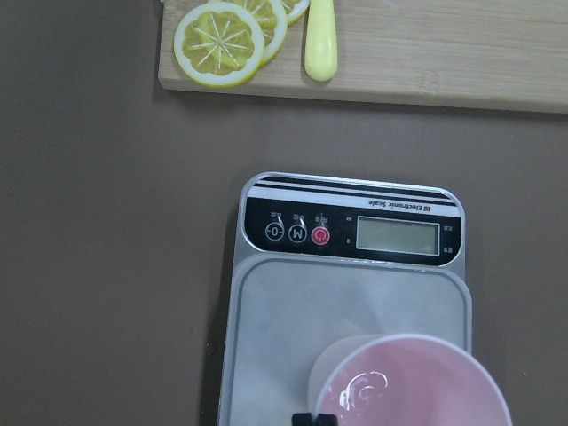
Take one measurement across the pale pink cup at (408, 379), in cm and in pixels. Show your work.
Actual size ≈ 9.2 cm
Edge pixels: (308, 379), (493, 379)
Apparent size = 493 - 308 = 185 px
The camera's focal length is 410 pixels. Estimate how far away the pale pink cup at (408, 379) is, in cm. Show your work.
Depth = focal length · actual size / apparent size = 410 · 9.2 / 185 = 20.4 cm
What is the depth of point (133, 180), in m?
0.283
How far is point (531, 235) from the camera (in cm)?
29.5
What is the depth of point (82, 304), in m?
0.269
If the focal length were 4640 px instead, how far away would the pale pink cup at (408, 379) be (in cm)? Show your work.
Depth = focal length · actual size / apparent size = 4640 · 9.2 / 185 = 230.7 cm
